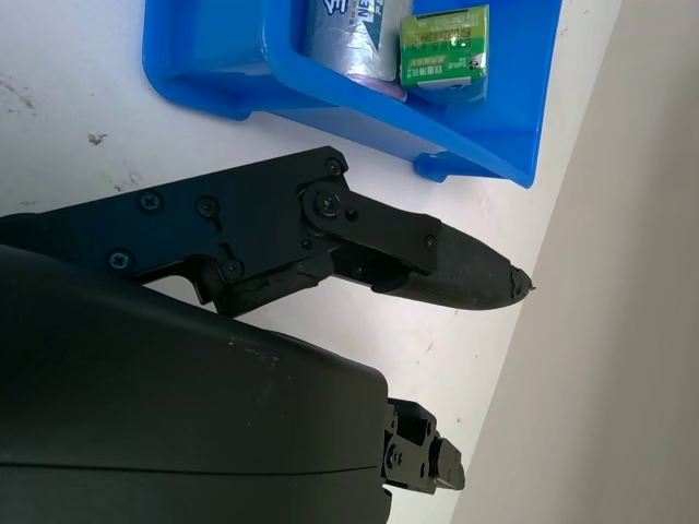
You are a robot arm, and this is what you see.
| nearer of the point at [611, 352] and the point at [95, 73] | point at [95, 73] |
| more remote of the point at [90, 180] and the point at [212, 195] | point at [90, 180] |
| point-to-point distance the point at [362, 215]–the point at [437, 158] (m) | 0.223 |
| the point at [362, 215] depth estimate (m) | 0.088 |
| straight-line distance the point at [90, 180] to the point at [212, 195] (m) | 0.116 |
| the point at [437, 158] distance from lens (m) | 0.295 |
